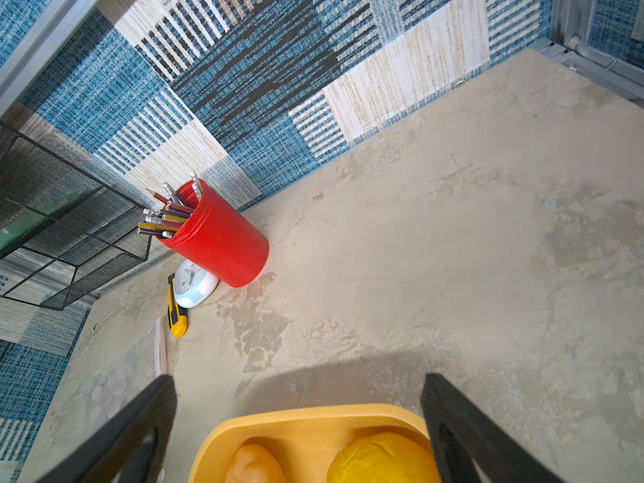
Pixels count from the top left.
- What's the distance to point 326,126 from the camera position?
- 51.6 cm
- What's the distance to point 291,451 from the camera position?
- 29.0 cm
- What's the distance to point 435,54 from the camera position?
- 45.5 cm
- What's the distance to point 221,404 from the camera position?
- 36.9 cm
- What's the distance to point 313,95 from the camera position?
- 47.3 cm
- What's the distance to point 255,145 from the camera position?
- 52.0 cm
